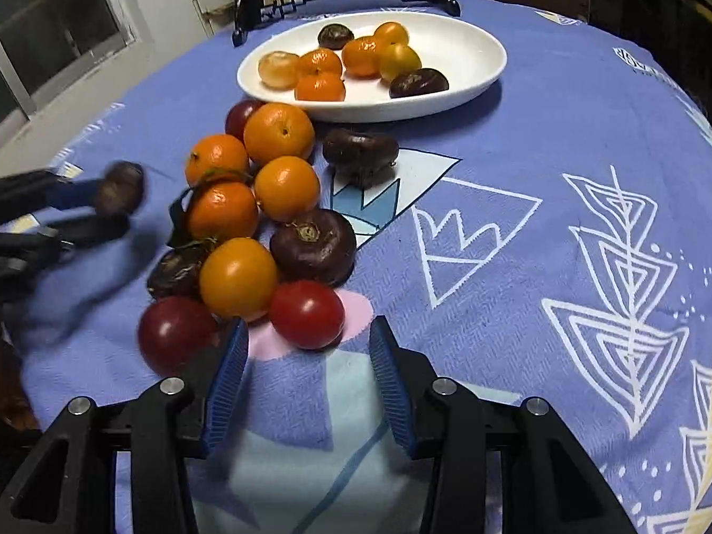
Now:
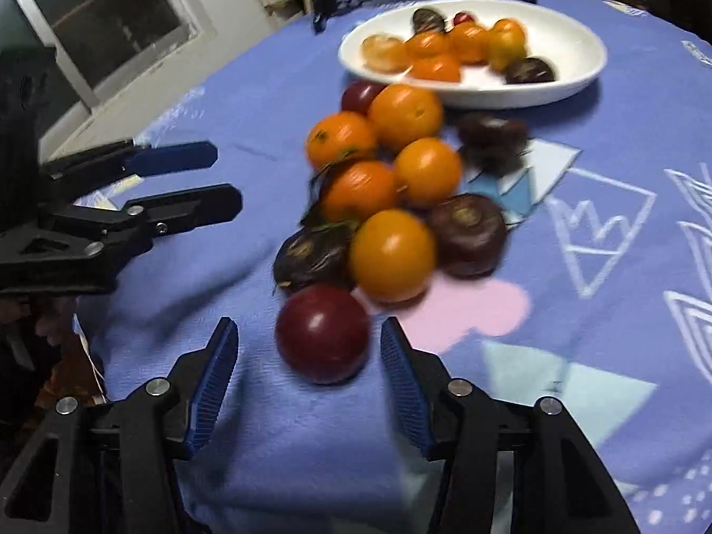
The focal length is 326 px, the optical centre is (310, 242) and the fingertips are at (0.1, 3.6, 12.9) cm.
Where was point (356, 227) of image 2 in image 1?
[215, 243]
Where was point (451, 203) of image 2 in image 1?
[298, 220]
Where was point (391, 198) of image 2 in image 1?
[245, 216]
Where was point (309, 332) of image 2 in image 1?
[160, 337]
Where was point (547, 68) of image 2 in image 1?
[438, 78]
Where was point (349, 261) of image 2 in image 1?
[203, 274]
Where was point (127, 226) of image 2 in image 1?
[42, 246]
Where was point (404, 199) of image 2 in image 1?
[265, 214]
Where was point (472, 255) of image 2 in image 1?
[315, 269]
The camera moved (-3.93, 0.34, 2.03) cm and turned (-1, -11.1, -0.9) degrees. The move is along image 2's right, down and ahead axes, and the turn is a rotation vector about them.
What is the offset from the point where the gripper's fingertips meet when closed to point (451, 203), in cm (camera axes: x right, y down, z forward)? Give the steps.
Same point in image 1: (298, 220)
Lens distortion: too large to triangulate
Estimated depth ≈ 14.0 cm
Right of the camera ≈ 6.5 cm
Down from the camera ≈ -1.8 cm
From the fingertips = (right, down, depth) - fingertips = (6.5, -1.8, 14.0) - (0.1, 3.6, 12.9) = (6.4, -5.4, 1.1) cm
Would the fingertips close on that exact spot? no
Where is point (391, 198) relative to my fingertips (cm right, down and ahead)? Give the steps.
Same point in image 1: (245, 216)
Lens distortion: small
Corrected for the turn = (245, 216) rotated by (1, 11.1, 0.9) degrees = (309, 210)
Parallax in x = 309 - 391 = -82 px
Pixels from centre = 309 - 310 = -1 px
Depth = (focal length * move right - pixels from centre * move ahead) / parallax = (326 * (-3.93) - (-1) * 2.03) / (-82) = (-1281.18 - (-2.03)) / (-82) = -1279.15 / (-82) = 15.6 cm
Right of the camera = (x - centre x) * depth / focal length = (391 - 310) * 15.6 / 326 = 3.9 cm
Down from the camera = (y - centre y) * depth / focal length = (198 - 242) * 15.6 / 326 = -2.1 cm
From the fingertips = (right, down, depth) - fingertips = (3.9, -2.1, 15.6) - (0.1, 3.6, 12.9) = (3.8, -5.7, 2.7) cm
Would the fingertips close on that exact spot? no
